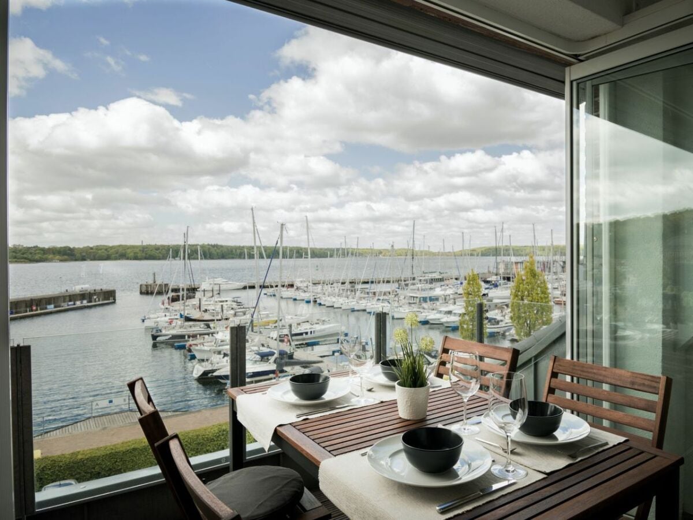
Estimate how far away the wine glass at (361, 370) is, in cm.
169.1
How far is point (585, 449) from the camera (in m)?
1.187
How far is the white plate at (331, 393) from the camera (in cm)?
167.0
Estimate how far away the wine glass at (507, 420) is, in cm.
110.2
